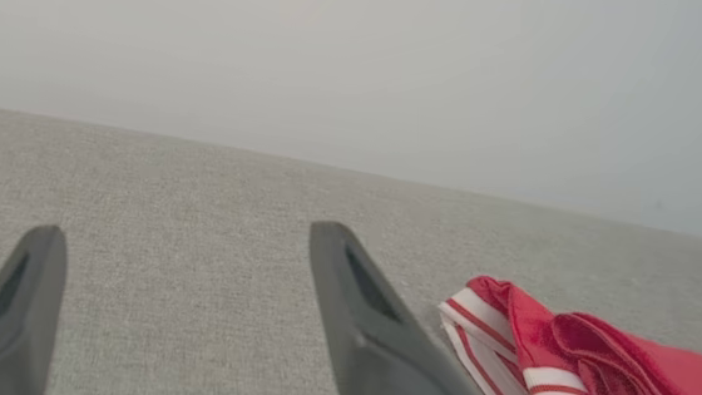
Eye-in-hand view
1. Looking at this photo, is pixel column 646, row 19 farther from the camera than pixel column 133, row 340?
yes
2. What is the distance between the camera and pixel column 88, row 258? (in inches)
The range from the camera to pixel column 88, row 258 is 11.5 inches.
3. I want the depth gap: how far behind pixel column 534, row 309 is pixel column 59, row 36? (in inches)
Along the optical axis, pixel column 59, row 36 is offset behind pixel column 534, row 309 by 9.6 inches.
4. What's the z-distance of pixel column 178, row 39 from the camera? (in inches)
The depth at pixel column 178, row 39 is 23.3 inches.
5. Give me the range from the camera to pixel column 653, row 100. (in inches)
The depth of pixel column 653, row 100 is 29.8 inches.
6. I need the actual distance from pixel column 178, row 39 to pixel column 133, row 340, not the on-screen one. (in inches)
The Euclidean distance from pixel column 178, row 39 to pixel column 133, row 340 measures 15.9 inches.
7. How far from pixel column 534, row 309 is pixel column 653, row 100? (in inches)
A straight line from pixel column 653, row 100 to pixel column 534, row 309 would be 20.6 inches long.
